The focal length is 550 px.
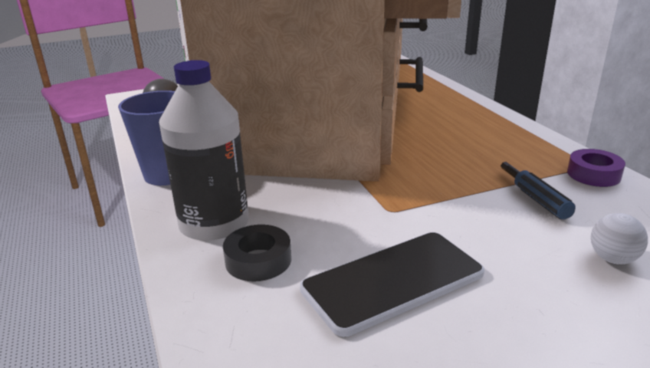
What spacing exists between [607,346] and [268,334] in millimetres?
241

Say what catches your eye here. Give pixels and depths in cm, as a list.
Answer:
- bottle [204,156]: 47.4 cm
- phone [389,282]: 44.3 cm
- screwdriver [541,192]: 54.3 cm

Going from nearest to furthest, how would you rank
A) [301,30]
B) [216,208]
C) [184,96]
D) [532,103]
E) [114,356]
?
[184,96] → [216,208] → [301,30] → [114,356] → [532,103]

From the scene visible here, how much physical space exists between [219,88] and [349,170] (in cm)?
16.3

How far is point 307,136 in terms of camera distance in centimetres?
59.1

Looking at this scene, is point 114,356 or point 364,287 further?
point 114,356

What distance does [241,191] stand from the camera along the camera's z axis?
20.36 inches

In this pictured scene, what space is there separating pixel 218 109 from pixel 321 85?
12.9 cm

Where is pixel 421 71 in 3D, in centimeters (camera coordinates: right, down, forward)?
(13.6, -15.9, 77.9)

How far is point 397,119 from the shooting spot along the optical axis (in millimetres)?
757

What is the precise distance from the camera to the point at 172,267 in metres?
0.480

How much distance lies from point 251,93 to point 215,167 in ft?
0.409

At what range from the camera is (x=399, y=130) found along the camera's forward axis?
0.725 m

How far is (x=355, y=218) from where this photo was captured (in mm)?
542

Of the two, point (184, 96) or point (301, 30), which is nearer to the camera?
point (184, 96)

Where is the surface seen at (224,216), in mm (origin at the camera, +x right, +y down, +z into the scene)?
(-92, 30, 509)

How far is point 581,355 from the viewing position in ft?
1.253

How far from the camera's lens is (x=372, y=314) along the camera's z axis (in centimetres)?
41.0
